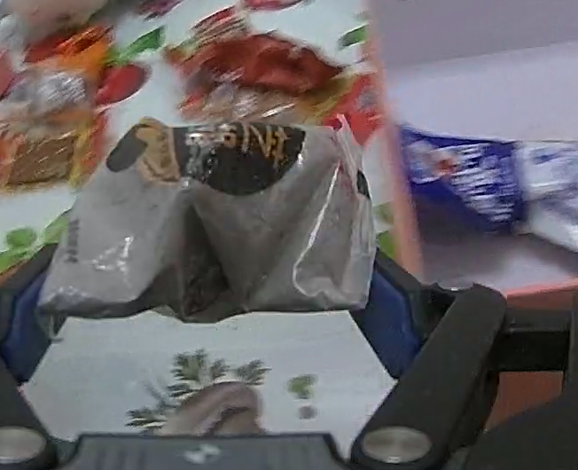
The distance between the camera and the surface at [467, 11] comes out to 47.3 centimeters.
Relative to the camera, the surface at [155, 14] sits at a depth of 64.7 centimeters.
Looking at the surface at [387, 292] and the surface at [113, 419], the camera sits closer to the surface at [387, 292].
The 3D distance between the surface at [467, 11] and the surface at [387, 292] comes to 41.7 centimeters.
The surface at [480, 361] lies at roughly 8.0 centimeters from the camera.
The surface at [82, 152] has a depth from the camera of 49.5 centimeters.
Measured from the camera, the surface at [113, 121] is 51.9 centimeters away.
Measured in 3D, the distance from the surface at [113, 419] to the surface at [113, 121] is 27.6 centimeters.
